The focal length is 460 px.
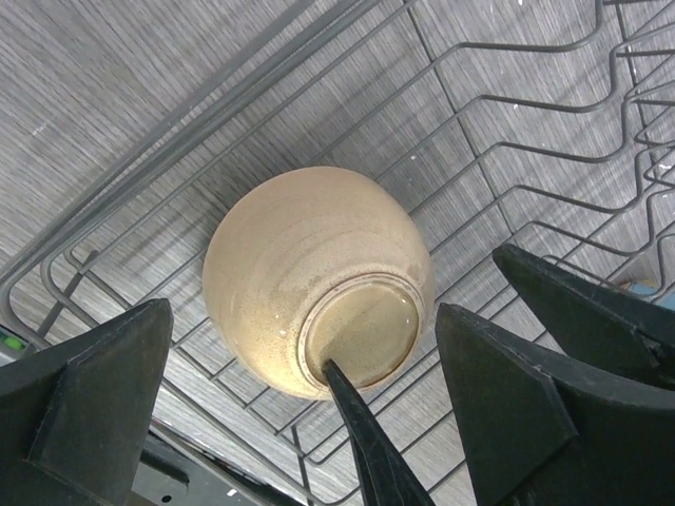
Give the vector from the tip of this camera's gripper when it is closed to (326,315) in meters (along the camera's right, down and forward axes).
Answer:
(0.008, 0.005, 0.024)

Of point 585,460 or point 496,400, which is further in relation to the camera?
point 496,400

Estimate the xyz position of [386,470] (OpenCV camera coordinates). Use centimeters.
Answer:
(1.6, 7.0, 14.7)

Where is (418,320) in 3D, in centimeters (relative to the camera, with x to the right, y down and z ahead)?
(3.4, 2.9, 19.5)

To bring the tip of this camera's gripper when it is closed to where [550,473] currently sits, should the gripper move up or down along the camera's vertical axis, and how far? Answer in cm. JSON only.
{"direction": "down", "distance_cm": 2.0}

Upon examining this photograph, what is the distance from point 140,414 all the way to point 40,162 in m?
0.14

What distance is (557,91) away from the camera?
28.8 cm

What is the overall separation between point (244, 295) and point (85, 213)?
9.8cm

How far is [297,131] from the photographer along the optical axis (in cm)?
23.6

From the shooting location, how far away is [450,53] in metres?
0.25

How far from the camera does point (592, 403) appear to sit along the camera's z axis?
6.9 centimetres

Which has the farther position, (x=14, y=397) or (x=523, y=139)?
(x=523, y=139)

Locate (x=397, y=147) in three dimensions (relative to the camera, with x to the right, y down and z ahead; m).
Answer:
(0.033, -0.060, 0.261)

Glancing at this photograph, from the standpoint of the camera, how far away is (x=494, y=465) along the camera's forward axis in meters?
0.10

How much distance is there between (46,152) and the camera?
196 mm

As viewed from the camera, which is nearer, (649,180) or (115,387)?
(115,387)

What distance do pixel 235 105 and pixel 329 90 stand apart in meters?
0.05

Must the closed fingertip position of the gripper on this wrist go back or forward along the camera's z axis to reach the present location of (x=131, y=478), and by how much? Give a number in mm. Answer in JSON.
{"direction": "back", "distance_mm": 35}

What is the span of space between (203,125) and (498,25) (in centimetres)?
17.2

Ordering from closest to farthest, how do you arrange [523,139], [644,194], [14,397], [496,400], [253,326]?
[14,397]
[496,400]
[253,326]
[523,139]
[644,194]

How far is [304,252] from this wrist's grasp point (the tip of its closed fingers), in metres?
0.03

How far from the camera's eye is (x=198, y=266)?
0.24 m

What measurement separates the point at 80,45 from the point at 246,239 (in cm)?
11.2

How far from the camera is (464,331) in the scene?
0.12 m

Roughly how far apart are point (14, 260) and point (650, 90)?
39.3 centimetres

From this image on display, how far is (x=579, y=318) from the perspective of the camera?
17.9cm

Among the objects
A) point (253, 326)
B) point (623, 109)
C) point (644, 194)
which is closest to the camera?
point (253, 326)
